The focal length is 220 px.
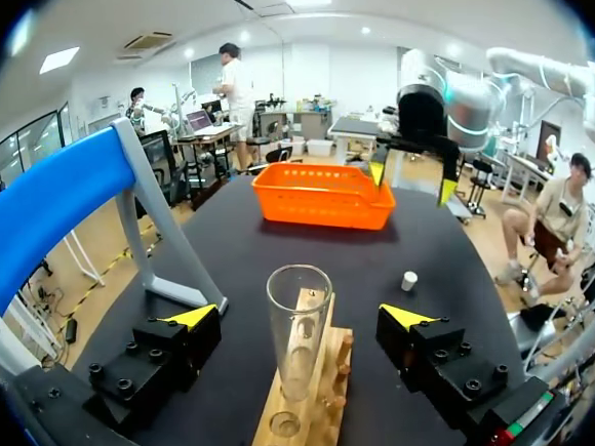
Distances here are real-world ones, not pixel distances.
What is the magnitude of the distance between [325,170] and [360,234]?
0.188 metres

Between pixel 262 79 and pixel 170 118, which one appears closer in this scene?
pixel 170 118

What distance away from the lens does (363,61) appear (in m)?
3.744

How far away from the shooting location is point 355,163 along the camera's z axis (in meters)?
2.269

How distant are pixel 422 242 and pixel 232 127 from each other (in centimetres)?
210.4

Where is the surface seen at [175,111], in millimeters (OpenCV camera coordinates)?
(-1691, -1577, 2409)

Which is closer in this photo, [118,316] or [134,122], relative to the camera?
[118,316]

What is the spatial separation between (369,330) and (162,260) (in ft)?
1.271

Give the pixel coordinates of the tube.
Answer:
(299, 331)

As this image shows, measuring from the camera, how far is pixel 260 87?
14.979 ft

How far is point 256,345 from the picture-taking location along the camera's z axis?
24.1cm

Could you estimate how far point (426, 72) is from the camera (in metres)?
0.265

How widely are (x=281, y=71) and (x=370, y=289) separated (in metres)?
5.433

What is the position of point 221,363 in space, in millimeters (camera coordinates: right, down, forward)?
(-94, 172, 215)

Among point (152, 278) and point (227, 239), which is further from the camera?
point (227, 239)

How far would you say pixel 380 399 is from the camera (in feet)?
0.560

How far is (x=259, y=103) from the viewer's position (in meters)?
3.994

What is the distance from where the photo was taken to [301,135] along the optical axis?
3.663 m
